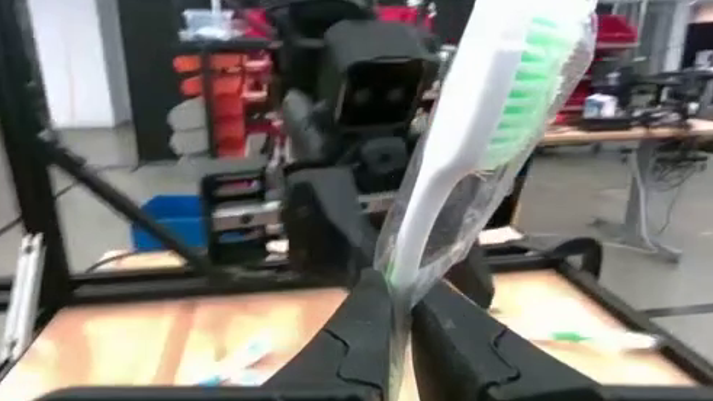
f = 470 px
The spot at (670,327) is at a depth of 205 cm.
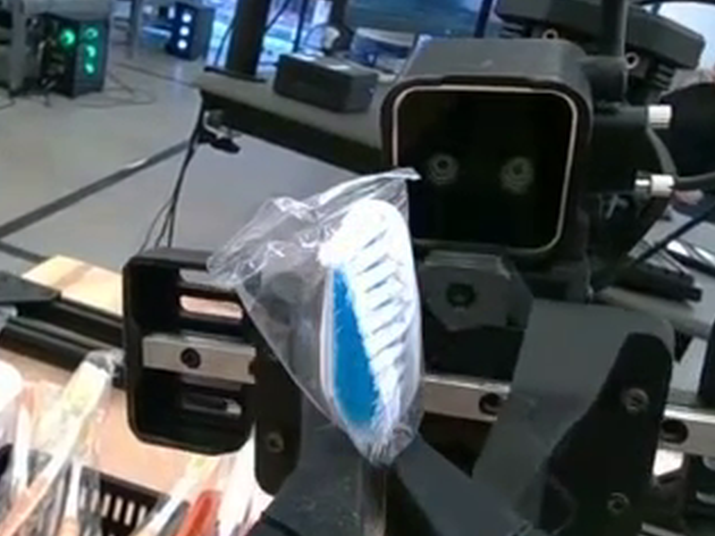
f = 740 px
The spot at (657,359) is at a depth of 16 cm.
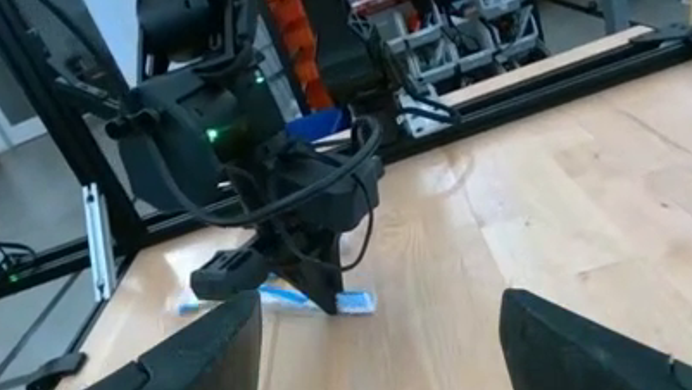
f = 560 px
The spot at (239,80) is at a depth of 36 cm.
